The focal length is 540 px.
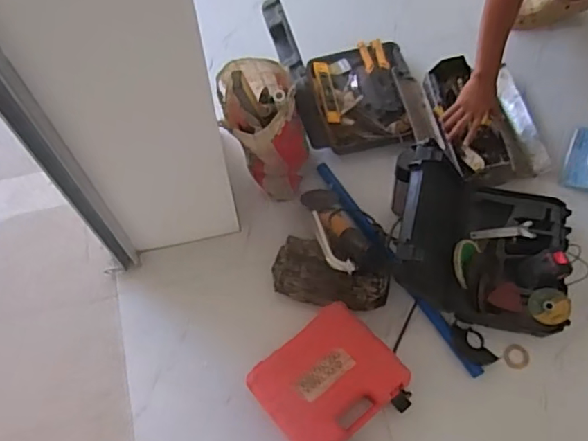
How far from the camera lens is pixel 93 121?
997 millimetres

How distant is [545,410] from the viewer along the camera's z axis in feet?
4.212

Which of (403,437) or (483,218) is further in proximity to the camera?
(483,218)

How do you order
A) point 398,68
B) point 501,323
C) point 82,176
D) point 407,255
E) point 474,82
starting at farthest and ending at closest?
point 398,68 → point 474,82 → point 501,323 → point 407,255 → point 82,176

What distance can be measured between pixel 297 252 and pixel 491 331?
51.2cm

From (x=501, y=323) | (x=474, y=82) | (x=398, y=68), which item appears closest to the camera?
(x=501, y=323)

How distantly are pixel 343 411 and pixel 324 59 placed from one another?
1.044 metres

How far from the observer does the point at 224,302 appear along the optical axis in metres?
1.418

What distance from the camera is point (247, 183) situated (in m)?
1.558

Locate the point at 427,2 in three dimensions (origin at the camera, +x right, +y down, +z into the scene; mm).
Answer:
(438, -716, 1872)

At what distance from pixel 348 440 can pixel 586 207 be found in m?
0.870

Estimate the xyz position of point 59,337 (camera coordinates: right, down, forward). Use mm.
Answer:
(-631, 315, 1417)

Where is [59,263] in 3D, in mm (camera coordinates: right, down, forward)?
(-644, 119, 1461)

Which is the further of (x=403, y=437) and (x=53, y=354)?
(x=53, y=354)

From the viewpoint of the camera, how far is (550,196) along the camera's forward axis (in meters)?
1.474

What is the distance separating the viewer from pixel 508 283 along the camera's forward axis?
1.362 m

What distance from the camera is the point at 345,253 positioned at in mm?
1334

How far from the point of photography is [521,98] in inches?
64.06

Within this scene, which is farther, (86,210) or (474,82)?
(474,82)

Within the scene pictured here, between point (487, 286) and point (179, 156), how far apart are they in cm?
79.7

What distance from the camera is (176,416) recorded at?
1.275m

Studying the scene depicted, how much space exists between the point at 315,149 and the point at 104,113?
705 mm

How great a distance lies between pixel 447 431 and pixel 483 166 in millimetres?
683
